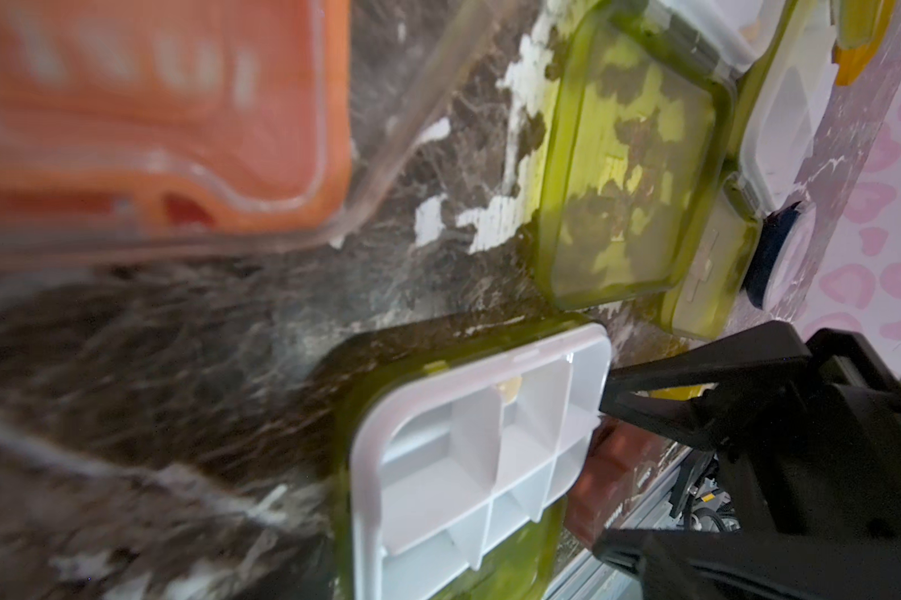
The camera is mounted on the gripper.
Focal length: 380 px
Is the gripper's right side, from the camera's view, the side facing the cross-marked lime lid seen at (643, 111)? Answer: yes
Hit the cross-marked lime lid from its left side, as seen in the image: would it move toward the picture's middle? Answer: no
